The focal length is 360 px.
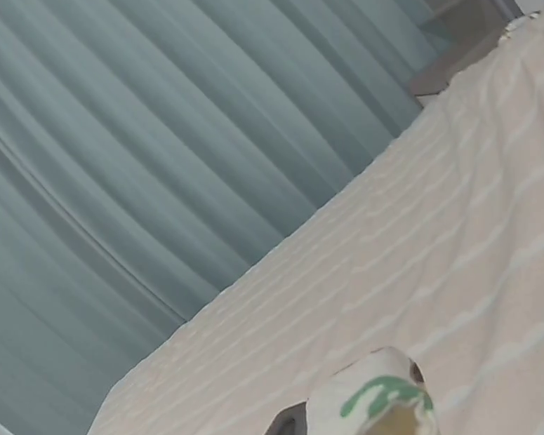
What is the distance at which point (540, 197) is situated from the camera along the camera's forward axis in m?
0.317

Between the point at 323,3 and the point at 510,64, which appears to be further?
the point at 323,3

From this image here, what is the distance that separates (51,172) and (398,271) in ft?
4.763

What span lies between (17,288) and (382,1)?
2085mm

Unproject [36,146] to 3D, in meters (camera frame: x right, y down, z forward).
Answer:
(-0.987, -0.290, 1.368)

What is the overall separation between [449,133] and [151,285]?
131.2cm

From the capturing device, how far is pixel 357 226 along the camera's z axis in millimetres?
710

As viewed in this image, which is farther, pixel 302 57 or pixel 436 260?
pixel 302 57

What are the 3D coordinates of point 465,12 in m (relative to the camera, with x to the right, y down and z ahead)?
(0.605, -0.660, 0.968)

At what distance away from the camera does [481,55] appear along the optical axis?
2.967 ft

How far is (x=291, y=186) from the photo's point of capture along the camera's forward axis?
54.72 inches

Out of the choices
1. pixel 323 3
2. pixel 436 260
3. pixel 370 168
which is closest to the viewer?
pixel 436 260

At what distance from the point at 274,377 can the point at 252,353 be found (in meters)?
0.135

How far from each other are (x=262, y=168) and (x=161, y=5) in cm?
72.3

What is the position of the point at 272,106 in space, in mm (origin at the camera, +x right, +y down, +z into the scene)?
(0, -405, 1306)

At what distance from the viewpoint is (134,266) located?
1.502 meters

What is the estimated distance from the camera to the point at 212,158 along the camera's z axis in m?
1.374

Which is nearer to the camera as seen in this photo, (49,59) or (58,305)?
(49,59)

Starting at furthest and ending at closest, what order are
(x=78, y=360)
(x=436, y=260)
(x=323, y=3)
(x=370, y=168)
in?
(x=78, y=360) > (x=323, y=3) > (x=370, y=168) > (x=436, y=260)

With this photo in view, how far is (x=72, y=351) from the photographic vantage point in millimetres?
1720

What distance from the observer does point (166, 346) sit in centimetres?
118.2

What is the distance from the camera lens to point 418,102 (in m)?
1.285

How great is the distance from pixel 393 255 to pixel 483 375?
10.96 inches
